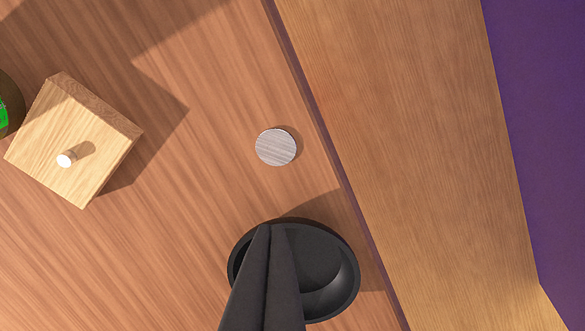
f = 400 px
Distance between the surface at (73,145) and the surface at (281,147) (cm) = 12.2
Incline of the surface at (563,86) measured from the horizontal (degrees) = 90
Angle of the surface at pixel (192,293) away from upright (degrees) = 90
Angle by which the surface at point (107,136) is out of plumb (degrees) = 90
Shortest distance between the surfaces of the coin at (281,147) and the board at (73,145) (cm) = 6.8
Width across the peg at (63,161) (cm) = 0.8
